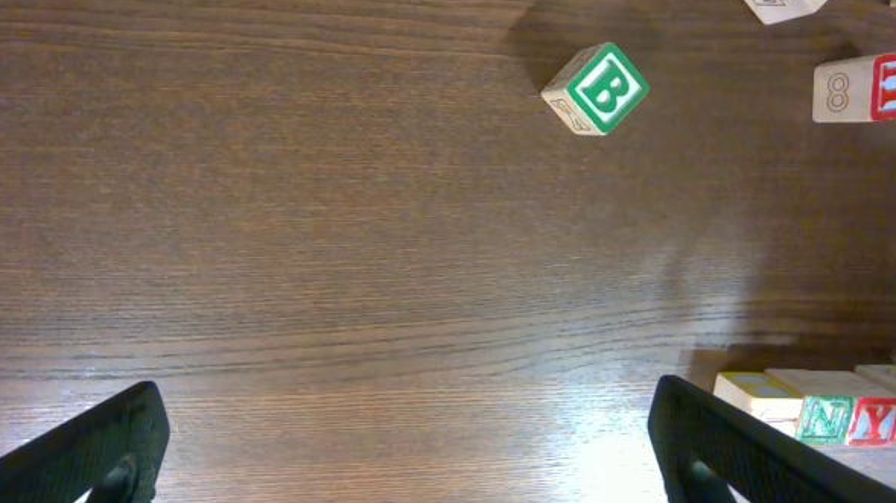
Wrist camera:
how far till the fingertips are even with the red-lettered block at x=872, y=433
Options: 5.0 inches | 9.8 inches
5.0 inches
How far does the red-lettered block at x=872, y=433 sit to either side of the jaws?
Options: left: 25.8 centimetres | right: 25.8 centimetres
right: 25.8 centimetres
